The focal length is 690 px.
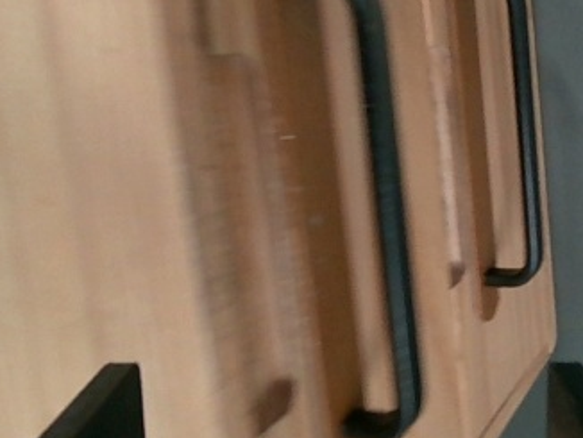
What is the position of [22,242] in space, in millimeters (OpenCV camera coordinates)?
(-87, 7, 241)

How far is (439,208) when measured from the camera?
0.327 meters

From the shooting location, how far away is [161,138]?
195 mm

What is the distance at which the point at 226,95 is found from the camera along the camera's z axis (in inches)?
8.20

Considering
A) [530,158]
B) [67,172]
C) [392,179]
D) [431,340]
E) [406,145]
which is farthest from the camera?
[530,158]

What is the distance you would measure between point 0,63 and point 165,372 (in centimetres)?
11.1

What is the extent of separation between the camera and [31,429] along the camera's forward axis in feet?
0.851

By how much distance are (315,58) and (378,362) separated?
12.1 cm

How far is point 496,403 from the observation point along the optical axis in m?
0.388

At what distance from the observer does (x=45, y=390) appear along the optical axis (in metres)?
0.250

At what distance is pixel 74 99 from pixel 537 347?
1.171ft

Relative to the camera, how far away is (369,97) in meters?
0.238

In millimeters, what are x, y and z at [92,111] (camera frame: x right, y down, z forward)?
(-58, -32, 208)

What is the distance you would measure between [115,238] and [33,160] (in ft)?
0.134

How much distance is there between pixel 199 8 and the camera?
199 millimetres

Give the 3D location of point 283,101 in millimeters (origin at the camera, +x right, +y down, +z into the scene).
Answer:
(-2, -39, 229)

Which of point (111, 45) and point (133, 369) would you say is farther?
point (111, 45)

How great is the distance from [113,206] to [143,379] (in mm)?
53

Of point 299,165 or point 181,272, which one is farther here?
point 299,165

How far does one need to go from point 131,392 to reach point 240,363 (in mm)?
71

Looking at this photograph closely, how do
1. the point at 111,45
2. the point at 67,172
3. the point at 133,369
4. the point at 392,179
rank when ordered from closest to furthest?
1. the point at 133,369
2. the point at 111,45
3. the point at 67,172
4. the point at 392,179

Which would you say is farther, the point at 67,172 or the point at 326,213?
the point at 326,213

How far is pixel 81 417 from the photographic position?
127mm
